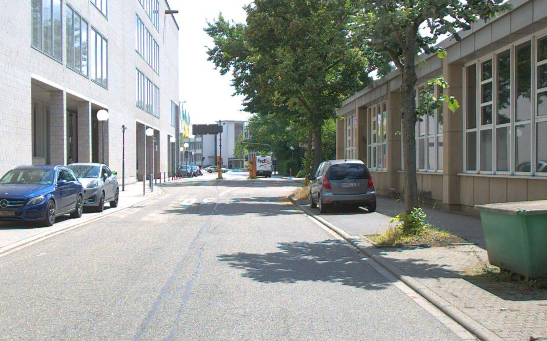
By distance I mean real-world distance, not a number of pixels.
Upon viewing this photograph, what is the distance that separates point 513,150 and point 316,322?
38.1 feet

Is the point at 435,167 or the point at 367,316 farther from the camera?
the point at 435,167

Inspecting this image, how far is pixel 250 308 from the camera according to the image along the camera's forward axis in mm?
7069

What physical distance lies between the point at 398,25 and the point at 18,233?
368 inches

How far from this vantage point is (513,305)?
23.7 ft

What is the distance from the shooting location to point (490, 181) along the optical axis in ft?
58.8

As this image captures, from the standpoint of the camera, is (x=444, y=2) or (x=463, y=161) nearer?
(x=444, y=2)

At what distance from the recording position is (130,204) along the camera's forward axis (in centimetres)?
2655

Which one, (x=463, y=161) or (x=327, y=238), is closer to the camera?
(x=327, y=238)

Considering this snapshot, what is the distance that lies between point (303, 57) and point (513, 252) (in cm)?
1781

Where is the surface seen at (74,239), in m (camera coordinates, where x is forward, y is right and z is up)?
(13.92, -4.17, -1.39)

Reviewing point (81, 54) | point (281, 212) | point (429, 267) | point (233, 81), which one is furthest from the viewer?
point (233, 81)

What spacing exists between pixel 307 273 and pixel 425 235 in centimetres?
396

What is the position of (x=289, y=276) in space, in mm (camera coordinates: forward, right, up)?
(9307, 223, -1393)

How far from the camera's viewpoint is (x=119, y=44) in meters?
46.3

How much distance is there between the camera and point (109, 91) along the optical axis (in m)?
42.4

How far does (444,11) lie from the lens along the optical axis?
11457mm

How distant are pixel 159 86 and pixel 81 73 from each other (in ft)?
113

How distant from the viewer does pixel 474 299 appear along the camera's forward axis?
757cm

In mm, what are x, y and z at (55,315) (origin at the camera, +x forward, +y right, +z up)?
(6818, -2232, -1422)

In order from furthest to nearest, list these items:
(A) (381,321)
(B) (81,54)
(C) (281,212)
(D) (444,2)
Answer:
(B) (81,54)
(C) (281,212)
(D) (444,2)
(A) (381,321)

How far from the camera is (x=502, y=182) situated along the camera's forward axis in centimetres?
1711

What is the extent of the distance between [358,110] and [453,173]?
15636mm
